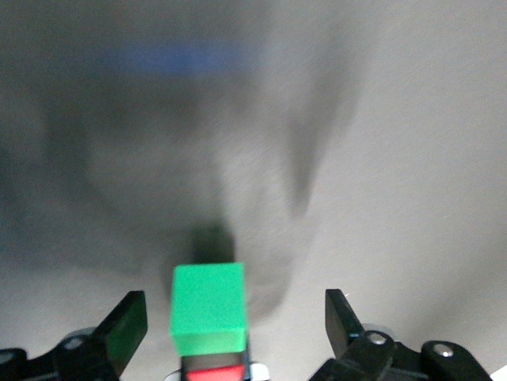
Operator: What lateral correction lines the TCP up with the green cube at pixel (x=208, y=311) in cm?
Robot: Left by 1.0 cm
